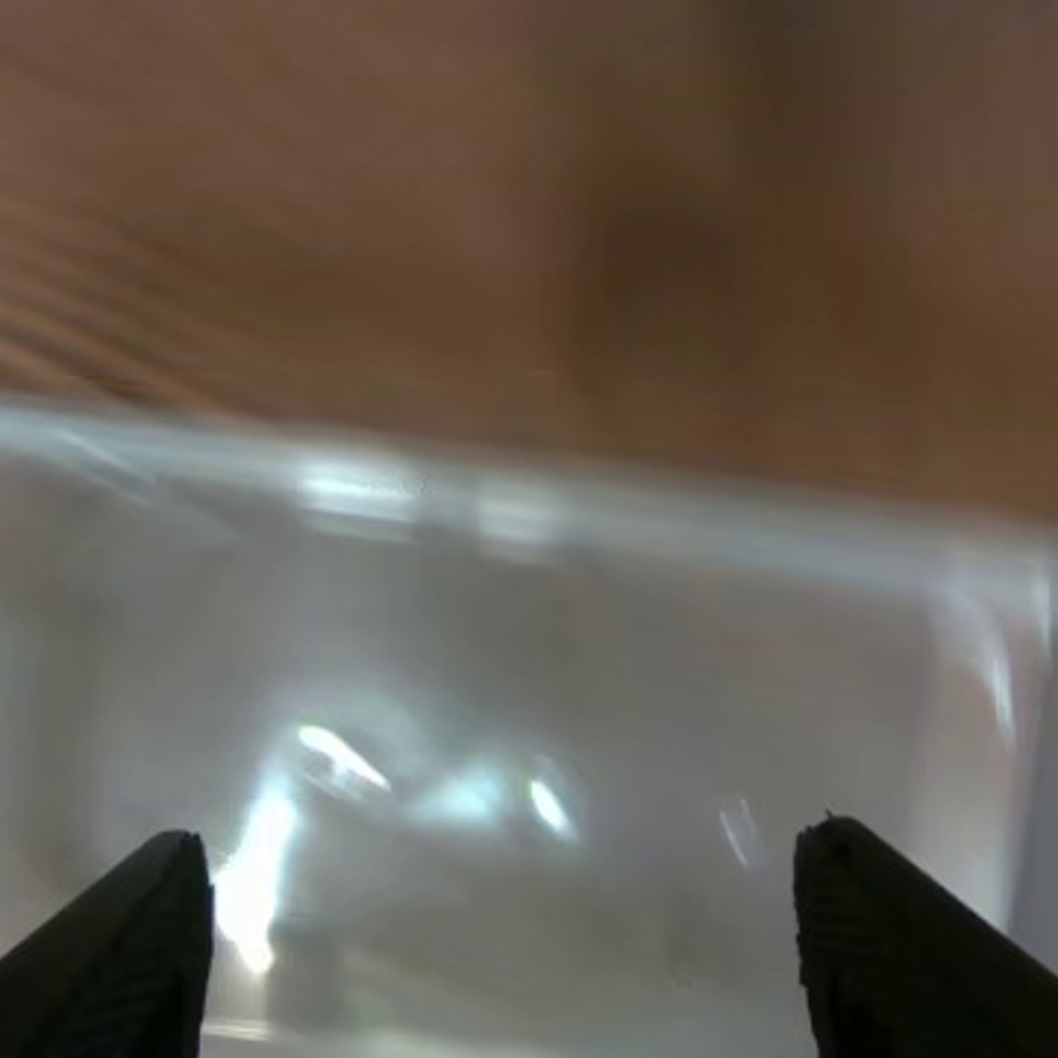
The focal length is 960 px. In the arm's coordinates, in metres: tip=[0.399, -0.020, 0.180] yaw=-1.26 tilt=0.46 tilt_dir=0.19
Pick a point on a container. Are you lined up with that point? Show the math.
Container: pixel (495, 689)
Spot straight below the gripper: (494, 642)
Gap right in the picture ~ 0.000 m
Gap up in the picture ~ -0.015 m
Picture right, in the arm's axes = (cos(yaw), sin(yaw)) = (cos(-1.26), sin(-1.26)) = (0.306, -0.952)
Picture up, in the arm's axes = (-sin(yaw), cos(yaw)) = (0.952, 0.306)
Move = gap right * picture right + gap up * picture up = 0.000 * (0.306, -0.952) + (-0.015) * (0.952, 0.306) = (-0.014, -0.005) m
New position = tip + move = (0.399, -0.020) + (-0.014, -0.005) = (0.385, -0.025) m
Distance to move = sqrt((-0.014)**2 + (-0.005)**2) = 0.015 m
Lined up (within 0.02 m)? 0.015 < 0.02, so yes
